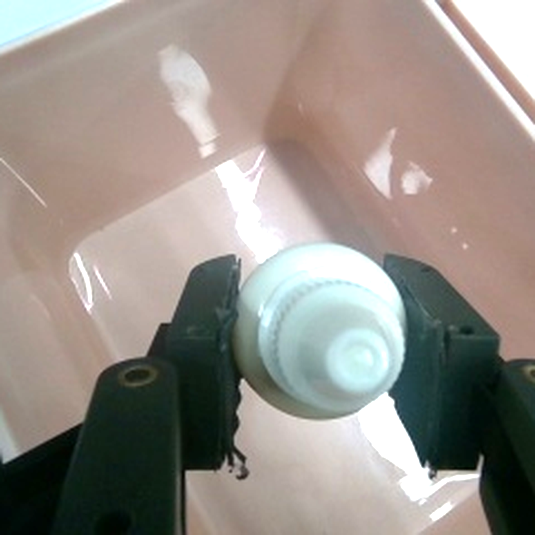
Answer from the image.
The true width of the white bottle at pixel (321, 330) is one inch.
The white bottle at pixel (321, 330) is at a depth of three inches.
